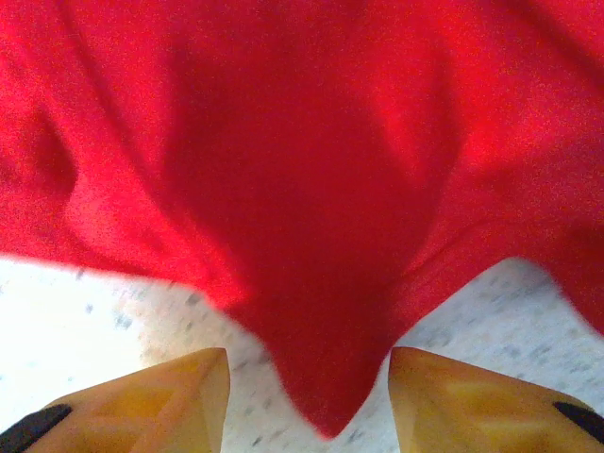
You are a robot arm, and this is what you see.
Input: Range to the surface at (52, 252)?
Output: 8.7 cm
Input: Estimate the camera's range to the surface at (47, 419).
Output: 6.0 cm
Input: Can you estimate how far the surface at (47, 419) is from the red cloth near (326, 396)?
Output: 6.0 cm
